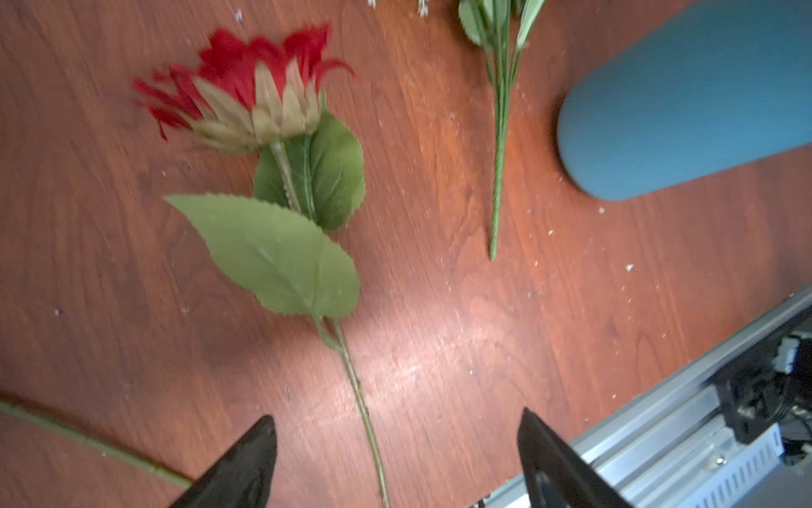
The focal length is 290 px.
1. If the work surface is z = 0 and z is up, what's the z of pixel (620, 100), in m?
0.056
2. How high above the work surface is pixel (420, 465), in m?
0.000
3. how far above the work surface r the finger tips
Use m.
0.099
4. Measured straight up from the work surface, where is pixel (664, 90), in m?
0.079
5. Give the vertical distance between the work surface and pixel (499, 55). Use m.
0.028
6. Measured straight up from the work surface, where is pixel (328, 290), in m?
0.028
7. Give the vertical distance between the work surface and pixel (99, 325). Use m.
0.000
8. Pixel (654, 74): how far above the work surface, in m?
0.076
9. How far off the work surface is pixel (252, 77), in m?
0.066
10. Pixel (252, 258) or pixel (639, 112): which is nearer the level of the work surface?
pixel (252, 258)
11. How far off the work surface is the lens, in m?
0.192
